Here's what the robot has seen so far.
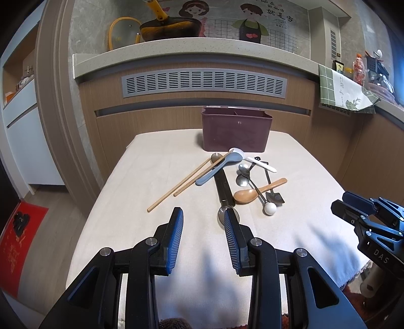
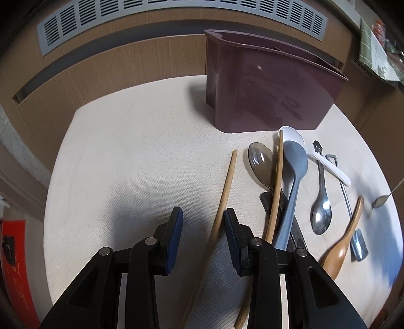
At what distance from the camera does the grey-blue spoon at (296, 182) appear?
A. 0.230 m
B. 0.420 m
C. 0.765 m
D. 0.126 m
D.
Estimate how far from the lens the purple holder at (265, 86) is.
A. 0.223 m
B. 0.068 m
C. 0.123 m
C.
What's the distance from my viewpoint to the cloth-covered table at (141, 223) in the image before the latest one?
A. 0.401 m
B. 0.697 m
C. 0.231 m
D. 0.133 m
C.
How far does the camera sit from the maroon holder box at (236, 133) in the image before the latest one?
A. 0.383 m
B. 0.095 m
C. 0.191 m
A.
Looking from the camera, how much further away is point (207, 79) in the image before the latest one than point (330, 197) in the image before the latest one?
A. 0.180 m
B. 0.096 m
A.
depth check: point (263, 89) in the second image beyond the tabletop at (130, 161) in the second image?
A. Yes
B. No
B.
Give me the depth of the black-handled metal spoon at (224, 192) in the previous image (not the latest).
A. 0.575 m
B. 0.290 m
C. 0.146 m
B.
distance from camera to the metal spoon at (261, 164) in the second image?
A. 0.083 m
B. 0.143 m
B.
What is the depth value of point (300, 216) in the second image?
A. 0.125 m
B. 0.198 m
A.
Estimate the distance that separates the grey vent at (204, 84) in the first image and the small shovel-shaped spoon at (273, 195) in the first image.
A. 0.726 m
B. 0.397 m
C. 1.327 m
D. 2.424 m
B.
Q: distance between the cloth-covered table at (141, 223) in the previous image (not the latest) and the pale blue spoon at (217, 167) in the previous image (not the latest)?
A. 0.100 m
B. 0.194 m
B.
